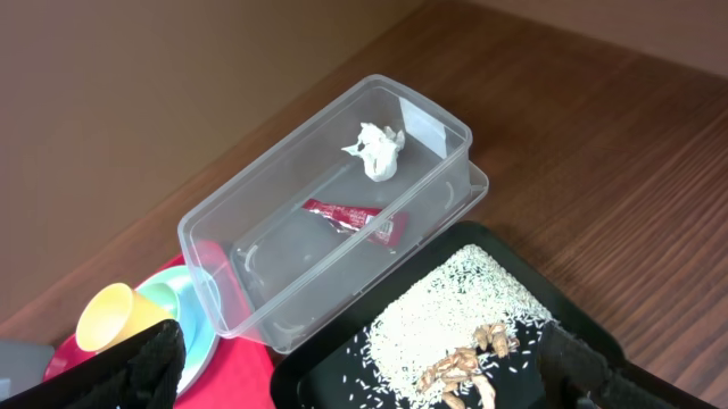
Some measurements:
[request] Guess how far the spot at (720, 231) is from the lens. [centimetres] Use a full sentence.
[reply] The spot at (720, 231) has a depth from the camera of 33.6 cm.
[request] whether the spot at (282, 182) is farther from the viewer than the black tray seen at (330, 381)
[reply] Yes
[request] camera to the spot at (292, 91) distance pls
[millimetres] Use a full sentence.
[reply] The distance between the lens and the spot at (292, 91) is 665 mm.
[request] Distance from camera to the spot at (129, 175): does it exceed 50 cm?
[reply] Yes
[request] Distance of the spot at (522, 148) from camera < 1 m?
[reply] Yes
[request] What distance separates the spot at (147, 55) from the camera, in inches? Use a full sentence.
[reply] The spot at (147, 55) appears at a camera distance of 20.1 in.
